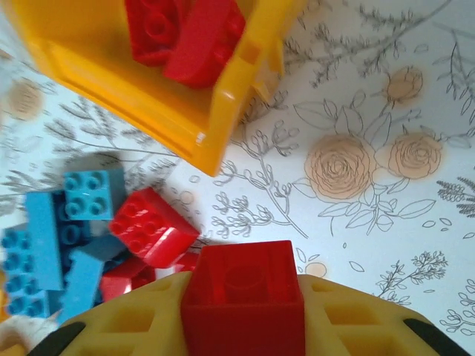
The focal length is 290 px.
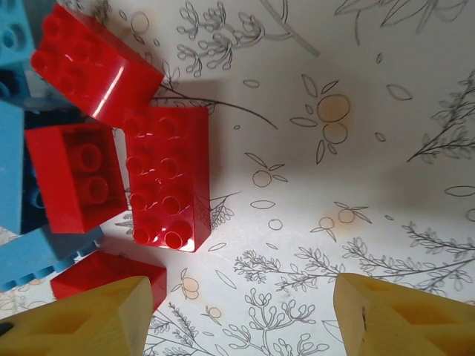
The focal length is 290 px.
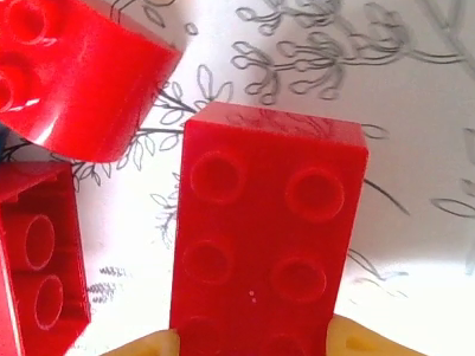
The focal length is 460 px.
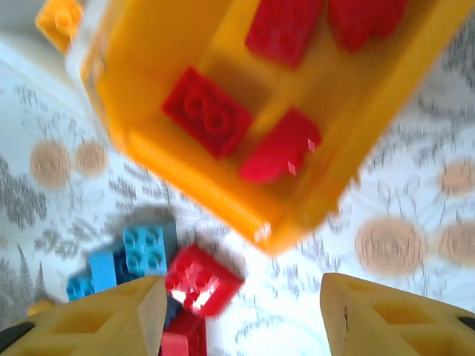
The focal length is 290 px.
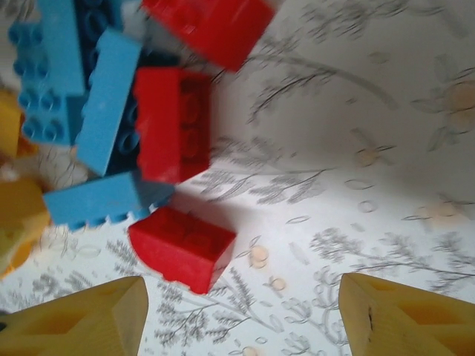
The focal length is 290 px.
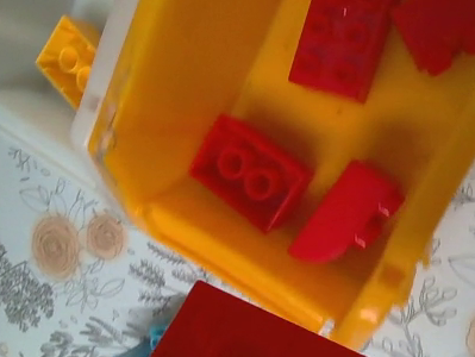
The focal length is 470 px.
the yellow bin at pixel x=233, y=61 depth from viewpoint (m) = 0.215
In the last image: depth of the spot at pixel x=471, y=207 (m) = 0.190
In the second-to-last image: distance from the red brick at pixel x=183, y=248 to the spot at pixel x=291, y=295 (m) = 0.066
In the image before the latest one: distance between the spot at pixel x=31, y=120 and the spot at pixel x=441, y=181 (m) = 0.207
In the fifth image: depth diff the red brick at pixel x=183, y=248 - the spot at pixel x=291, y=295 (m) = -0.022
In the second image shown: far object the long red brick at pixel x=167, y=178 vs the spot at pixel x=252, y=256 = spot at pixel x=252, y=256
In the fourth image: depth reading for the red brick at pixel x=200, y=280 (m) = 0.190
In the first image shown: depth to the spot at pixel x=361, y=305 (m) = 0.069
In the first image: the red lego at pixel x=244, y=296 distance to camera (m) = 0.076
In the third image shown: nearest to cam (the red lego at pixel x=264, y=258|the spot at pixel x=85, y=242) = red lego at pixel x=264, y=258
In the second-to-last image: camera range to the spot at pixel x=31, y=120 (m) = 0.160
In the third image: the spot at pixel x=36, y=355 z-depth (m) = 0.109
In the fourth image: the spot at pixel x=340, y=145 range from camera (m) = 0.112
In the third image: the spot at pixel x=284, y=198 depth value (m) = 0.079
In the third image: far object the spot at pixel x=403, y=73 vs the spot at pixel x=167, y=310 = spot at pixel x=167, y=310
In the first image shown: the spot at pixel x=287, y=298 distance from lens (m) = 0.073
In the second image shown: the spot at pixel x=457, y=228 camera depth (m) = 0.115
